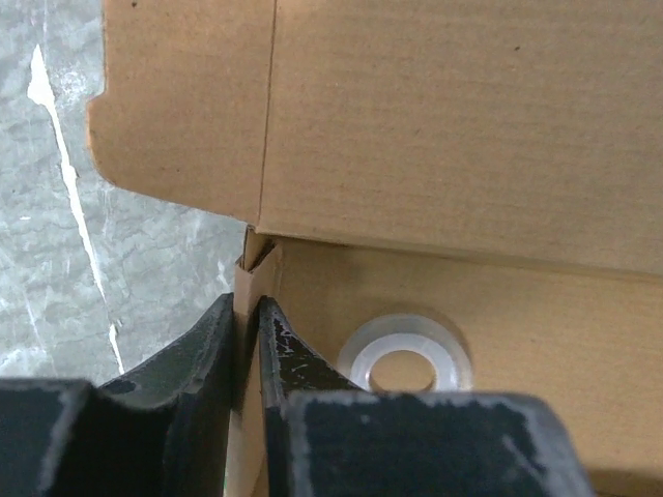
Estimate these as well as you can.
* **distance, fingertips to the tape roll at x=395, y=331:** 0.058m
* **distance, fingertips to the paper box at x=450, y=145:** 0.079m
